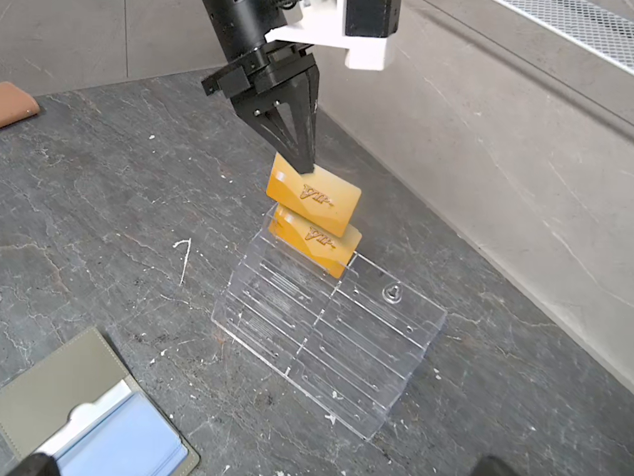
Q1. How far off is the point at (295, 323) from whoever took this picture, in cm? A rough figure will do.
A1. 48 cm from the camera.

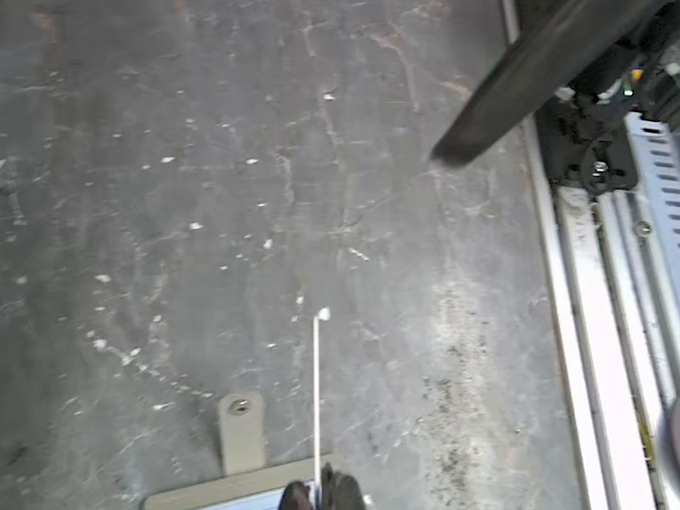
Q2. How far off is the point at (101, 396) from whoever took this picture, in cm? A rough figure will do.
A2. 31 cm from the camera.

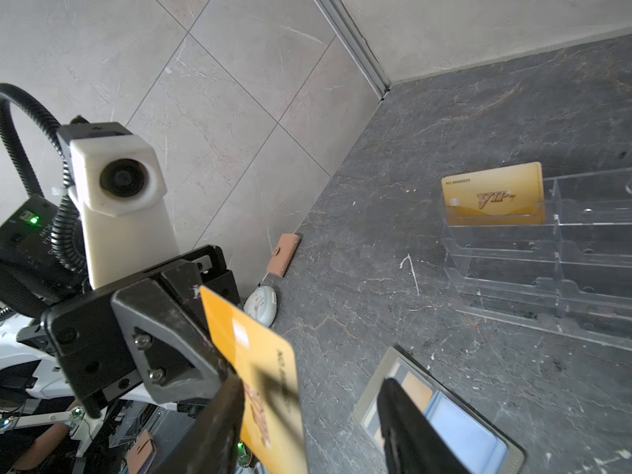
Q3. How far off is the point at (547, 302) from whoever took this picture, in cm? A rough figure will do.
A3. 28 cm from the camera.

